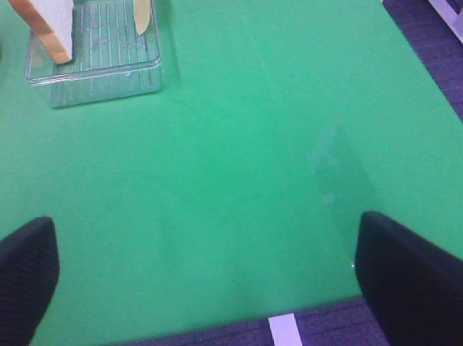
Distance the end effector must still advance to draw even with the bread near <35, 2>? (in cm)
about 32.0 centimetres
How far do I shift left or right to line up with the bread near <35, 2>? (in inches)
left: 6.2 inches
